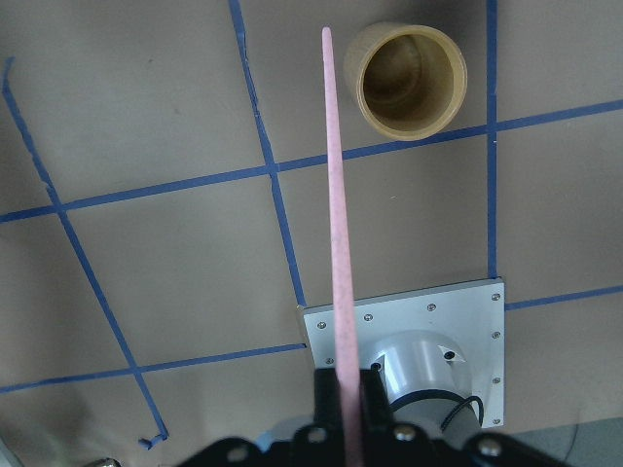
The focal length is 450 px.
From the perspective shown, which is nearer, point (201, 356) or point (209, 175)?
point (209, 175)

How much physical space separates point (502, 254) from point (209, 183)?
35.2cm

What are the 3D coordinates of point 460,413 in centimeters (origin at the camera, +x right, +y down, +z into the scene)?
(16.3, 20.7, 50.9)

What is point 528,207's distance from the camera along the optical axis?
0.511 meters

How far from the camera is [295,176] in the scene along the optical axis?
1.610ft

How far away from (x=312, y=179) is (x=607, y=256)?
14.54 inches

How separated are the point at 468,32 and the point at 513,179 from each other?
0.165 m

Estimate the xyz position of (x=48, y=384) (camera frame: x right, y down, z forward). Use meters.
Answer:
(-0.373, 0.214, 0.622)

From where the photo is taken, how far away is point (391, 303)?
21.88 inches

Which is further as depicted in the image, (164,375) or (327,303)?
(164,375)

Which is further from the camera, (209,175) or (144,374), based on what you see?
(144,374)

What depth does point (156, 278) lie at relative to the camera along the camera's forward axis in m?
0.547

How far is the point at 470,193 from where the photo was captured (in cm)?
50.2

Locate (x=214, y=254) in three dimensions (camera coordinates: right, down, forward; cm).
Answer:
(-12.1, 2.8, 53.2)

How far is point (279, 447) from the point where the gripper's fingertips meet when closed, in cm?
4.9

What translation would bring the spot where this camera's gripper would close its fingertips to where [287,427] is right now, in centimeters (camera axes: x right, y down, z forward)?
(-5.3, 22.2, 48.4)

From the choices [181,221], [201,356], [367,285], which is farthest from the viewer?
[201,356]

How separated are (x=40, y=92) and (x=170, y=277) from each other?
0.240m

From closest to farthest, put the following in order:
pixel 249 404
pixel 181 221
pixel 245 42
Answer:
pixel 245 42
pixel 181 221
pixel 249 404

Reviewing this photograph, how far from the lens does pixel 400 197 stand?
50.3 cm

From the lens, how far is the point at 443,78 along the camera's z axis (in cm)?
36.1

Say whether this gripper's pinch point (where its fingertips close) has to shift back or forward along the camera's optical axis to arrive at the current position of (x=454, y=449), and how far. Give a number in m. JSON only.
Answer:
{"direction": "back", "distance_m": 0.044}

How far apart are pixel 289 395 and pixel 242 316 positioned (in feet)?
0.489

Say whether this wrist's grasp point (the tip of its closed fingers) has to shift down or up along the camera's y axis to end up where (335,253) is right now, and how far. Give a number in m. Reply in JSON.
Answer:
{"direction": "up", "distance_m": 0.051}

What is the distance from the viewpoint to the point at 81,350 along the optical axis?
1.950ft

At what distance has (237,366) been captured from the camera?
0.611m

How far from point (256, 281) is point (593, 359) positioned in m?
0.471
